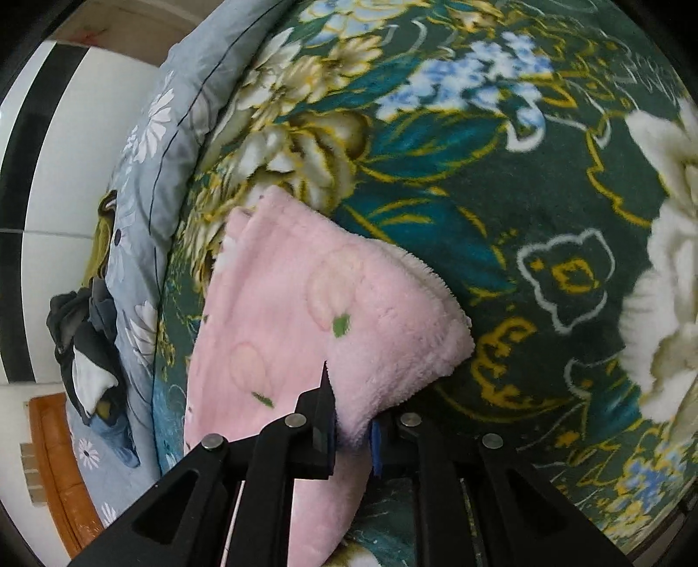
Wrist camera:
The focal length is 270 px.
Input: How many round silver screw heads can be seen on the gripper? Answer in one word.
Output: Four
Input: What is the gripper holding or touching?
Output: The gripper is pinching a soft pink piece of fabric.
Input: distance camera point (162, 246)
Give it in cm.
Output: about 30.0 cm
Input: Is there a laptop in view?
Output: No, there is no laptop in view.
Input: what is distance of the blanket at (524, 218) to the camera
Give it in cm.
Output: about 11.3 cm
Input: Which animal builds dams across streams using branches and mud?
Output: The beaver
